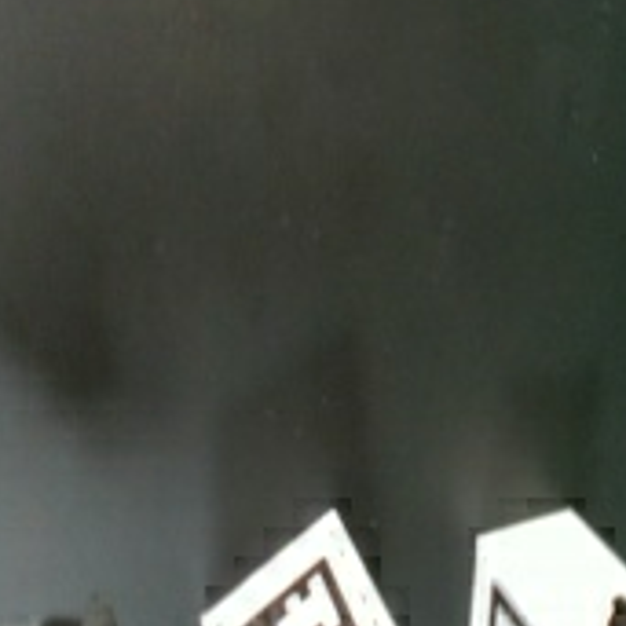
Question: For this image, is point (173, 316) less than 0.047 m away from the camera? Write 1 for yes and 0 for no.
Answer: 0

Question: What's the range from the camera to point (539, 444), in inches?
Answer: It's about 5.7 in away.

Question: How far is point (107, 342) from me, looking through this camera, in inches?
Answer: That's 4.0 in.

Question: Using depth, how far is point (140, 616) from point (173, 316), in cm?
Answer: Around 3.5 cm.

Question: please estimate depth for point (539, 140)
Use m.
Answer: I'd say 0.129 m.

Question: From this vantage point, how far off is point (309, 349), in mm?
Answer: I'd say 116 mm.

